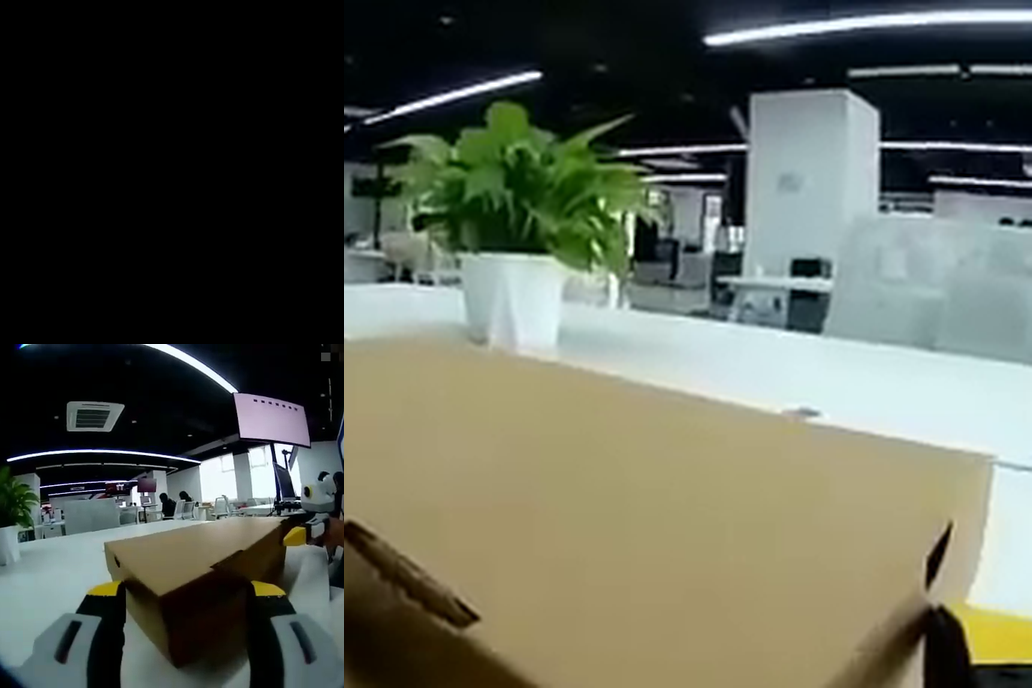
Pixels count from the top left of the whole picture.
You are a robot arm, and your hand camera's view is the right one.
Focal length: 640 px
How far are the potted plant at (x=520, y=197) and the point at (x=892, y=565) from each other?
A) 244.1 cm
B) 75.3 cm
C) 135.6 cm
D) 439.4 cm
B)
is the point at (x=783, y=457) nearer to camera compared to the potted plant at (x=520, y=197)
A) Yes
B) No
A)
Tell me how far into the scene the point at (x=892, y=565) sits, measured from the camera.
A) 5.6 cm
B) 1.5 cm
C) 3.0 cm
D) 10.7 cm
D)
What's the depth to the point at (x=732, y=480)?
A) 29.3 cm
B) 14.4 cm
B)
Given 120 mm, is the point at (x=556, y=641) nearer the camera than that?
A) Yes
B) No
A)
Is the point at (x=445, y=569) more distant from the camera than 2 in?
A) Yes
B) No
A)
